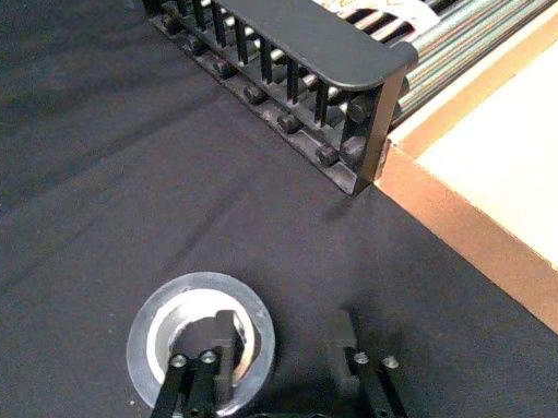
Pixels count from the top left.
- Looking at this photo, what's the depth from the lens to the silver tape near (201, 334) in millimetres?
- ~190 millimeters
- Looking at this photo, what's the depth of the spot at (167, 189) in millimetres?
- ~240 millimeters
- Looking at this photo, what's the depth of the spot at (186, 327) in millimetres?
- ~190 millimeters
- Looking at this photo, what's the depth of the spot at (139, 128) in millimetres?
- ~265 millimeters
